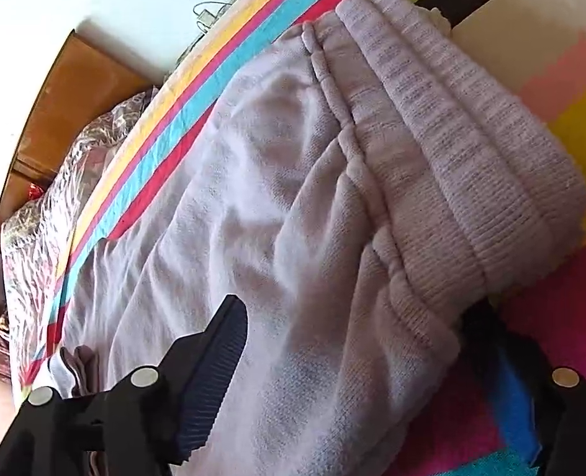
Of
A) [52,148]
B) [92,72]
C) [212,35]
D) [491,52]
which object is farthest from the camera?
[52,148]

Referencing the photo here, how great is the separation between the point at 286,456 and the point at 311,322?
47 millimetres

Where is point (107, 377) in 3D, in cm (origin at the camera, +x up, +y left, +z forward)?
(-11.9, 16.0, 28.3)

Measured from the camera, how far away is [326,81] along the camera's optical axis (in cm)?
14.9

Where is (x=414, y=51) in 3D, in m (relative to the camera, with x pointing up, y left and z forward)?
(0.073, -0.046, 0.131)

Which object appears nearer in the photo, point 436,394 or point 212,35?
point 436,394

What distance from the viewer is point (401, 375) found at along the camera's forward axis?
94 millimetres

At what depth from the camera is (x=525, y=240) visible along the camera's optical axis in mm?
85

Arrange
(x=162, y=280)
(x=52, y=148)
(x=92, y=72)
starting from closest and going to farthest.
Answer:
(x=162, y=280)
(x=92, y=72)
(x=52, y=148)

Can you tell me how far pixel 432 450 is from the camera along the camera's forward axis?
0.351 feet

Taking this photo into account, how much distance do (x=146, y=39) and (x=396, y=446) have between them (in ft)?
5.589

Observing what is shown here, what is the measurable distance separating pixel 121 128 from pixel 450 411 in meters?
1.561

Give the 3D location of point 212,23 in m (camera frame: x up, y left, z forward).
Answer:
(0.752, 0.314, 1.202)

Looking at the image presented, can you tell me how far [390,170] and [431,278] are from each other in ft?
0.125

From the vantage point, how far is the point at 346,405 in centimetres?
9.9

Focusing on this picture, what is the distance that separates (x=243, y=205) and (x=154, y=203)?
0.163 meters

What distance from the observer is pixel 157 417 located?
7.4cm

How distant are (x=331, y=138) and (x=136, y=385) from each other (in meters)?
0.106

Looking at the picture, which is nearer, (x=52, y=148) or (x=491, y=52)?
(x=491, y=52)

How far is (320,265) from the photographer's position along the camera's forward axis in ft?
0.383

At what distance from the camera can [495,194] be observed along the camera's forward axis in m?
0.090

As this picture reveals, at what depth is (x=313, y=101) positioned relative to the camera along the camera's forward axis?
0.151 m
